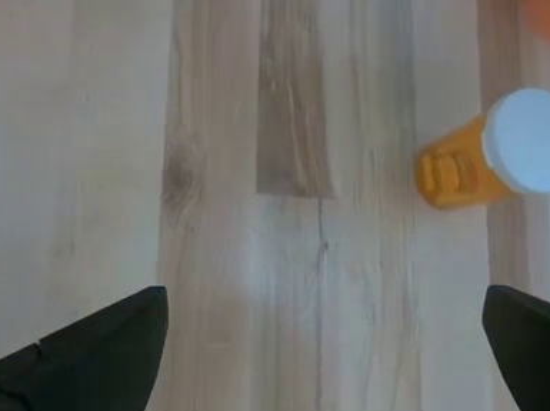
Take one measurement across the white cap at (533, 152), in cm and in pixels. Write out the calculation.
True span ≈ 4.5 cm
Opposite edges: (533, 89), (533, 193)
Apparent span = 193 - 89 = 104 px
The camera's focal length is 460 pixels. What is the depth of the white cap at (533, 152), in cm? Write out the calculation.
Distance from the camera = focal length · true span / apparent span = 460 · 4.5 / 104 = 19.9 cm
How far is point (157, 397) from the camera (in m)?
0.199
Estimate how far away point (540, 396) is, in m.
0.085
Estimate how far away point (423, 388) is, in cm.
23.3
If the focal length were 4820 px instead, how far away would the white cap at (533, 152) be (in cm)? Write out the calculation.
Distance from the camera = focal length · true span / apparent span = 4820 · 4.5 / 104 = 208.6 cm
